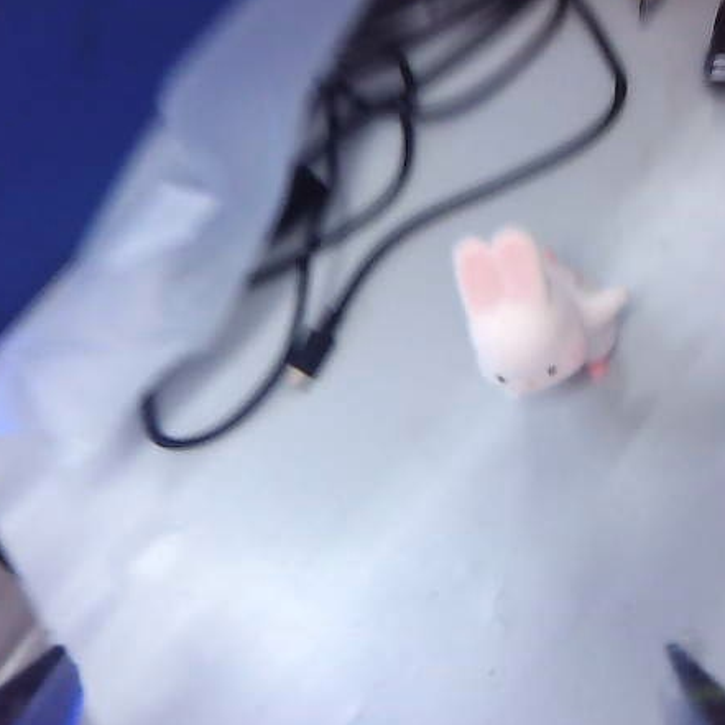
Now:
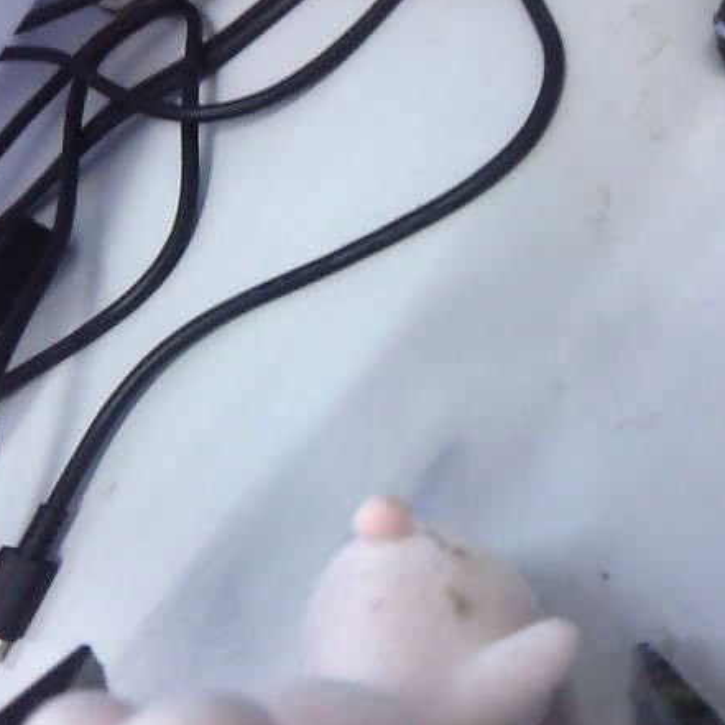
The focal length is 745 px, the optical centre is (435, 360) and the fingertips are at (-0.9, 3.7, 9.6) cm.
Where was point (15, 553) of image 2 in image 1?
[316, 330]
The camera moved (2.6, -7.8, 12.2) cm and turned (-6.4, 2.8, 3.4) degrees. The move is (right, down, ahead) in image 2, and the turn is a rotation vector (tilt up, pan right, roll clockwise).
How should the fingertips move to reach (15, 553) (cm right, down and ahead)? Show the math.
Same point in image 1: (316, 330)
Lens distortion: small
Without the rotation = (316, 330) rotated by (6.4, -2.8, -3.4) degrees = (273, 254)
Disparity in y = 254 - 553 = -299 px
Pixels from centre = 254 - 360 = -106 px
Depth = (focal length * move down - pixels from centre * move ahead) / disparity = (745 * (-7.8) - (-106) * 12.2) / (-299) = (-5811 - (-1293.2)) / (-299) = -4517.8 / (-299) = 15.1 cm
Right of the camera = (x - centre x) * depth / focal length = (15 - 435) * 15.1 / 745 = -8.5 cm
Down from the camera = (y - centre y) * depth / focal length = (553 - 360) * 15.1 / 745 = 3.9 cm
From the fingertips = (right, down, depth) - fingertips = (-8.5, 3.9, 15.1) - (-0.9, 3.7, 9.6) = (-7.6, 0.2, 5.5) cm
Is that point where the fingertips would close? no
